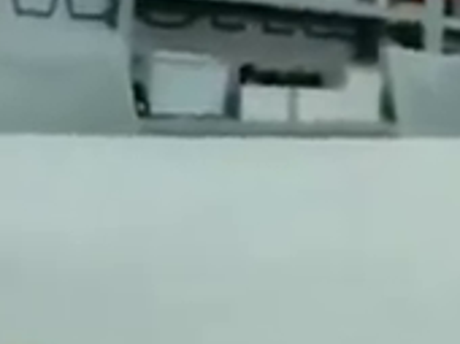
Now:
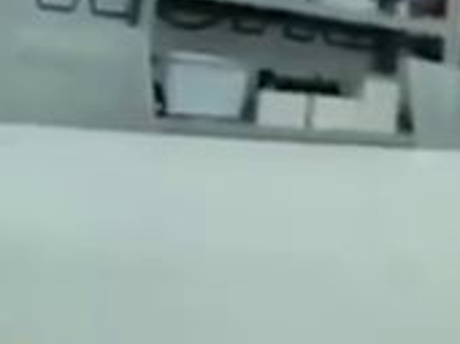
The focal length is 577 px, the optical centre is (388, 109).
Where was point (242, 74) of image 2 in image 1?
[223, 71]
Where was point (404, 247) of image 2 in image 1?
[383, 242]
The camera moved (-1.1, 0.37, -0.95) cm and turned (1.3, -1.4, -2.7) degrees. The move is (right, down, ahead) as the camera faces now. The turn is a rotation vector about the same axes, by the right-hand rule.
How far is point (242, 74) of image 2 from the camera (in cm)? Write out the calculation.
Match in image 1: (223, 71)
Lens distortion: too large to triangulate
Depth: about 262.0 cm
